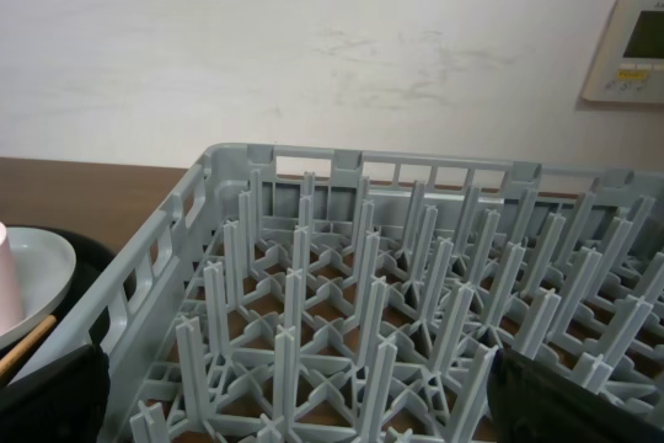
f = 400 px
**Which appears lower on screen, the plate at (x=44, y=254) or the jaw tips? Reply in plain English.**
The jaw tips are lower in the image.

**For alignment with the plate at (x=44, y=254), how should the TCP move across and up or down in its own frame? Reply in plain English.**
It's 25.5 centimeters left and 12.5 centimeters down in the gripper's frame.

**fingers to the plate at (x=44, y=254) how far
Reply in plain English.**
Distance is 39.5 centimeters.

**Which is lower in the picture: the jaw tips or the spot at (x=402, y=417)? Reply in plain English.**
The spot at (x=402, y=417) is lower in the picture.

